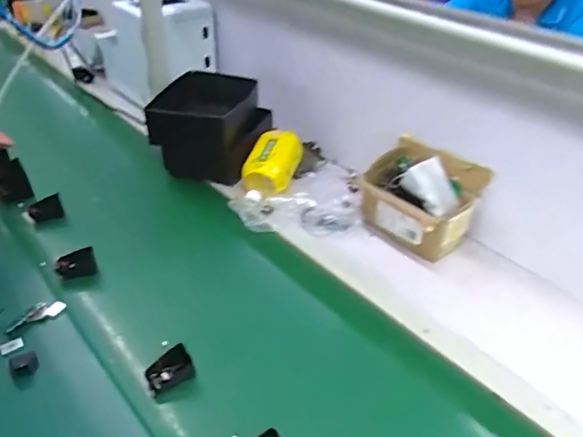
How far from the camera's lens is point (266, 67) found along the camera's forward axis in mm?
1514

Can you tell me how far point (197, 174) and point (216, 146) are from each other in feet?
0.33

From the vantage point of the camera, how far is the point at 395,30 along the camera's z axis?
116.9 centimetres

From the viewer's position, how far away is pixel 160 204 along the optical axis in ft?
3.69

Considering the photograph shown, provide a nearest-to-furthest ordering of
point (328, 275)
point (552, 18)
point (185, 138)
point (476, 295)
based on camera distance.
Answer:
point (476, 295) → point (328, 275) → point (185, 138) → point (552, 18)

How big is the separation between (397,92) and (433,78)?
0.09 m

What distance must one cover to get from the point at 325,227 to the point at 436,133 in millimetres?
459

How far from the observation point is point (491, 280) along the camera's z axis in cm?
90.8

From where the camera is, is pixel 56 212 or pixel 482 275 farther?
pixel 56 212

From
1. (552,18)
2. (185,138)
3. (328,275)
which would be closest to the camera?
(328,275)

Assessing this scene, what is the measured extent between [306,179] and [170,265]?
14.41 inches

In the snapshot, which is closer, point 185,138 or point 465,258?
point 465,258

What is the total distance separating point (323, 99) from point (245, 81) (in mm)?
220

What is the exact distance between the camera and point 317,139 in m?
1.34

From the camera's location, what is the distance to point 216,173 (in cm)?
118.1

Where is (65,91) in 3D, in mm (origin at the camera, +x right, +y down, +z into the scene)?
(-715, -401, 1580)

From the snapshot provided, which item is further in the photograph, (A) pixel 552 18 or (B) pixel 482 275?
(A) pixel 552 18

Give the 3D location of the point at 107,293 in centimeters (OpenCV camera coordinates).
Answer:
(-43.1, 17.5, 117.6)

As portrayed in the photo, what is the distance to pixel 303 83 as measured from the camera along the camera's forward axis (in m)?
1.32

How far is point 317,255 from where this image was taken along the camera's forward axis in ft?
3.30

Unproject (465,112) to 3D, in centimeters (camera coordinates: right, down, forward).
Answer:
(41.7, -25.4, 122.0)

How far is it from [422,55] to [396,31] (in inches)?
3.34

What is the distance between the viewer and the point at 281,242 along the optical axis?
1035 mm
